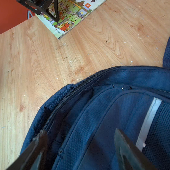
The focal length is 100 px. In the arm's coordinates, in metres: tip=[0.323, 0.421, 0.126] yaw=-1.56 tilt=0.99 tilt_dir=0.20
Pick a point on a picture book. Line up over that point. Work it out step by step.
Picture book: pixel (74, 10)
Going straight down, the gripper lands at: (89, 134)
Error right in the picture ≈ -0.046 m
Error up in the picture ≈ 0.363 m
Picture right, in the arm's axes = (cos(yaw), sin(yaw)) = (cos(-1.56), sin(-1.56)) = (0.011, -1.000)
Picture up, in the arm's axes = (-sin(yaw), cos(yaw)) = (1.000, 0.011)
Move = error right × picture right + error up × picture up = -0.046 × (0.011, -1.000) + 0.363 × (1.000, 0.011) = (0.362, 0.050) m
New position = tip + move = (0.323, 0.421) + (0.362, 0.050) = (0.685, 0.471) m
Distance to move = √(0.362² + 0.050²) = 0.365 m
Lined up before moving (within 0.02 m)? 0.365 ≥ 0.02, so no
